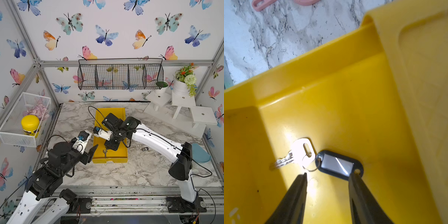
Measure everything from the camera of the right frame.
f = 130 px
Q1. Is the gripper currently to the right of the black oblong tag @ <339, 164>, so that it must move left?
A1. no

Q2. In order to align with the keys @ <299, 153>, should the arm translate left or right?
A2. left

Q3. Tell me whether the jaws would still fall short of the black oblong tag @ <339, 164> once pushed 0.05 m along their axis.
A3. no

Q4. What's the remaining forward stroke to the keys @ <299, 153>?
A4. approximately 0.035 m

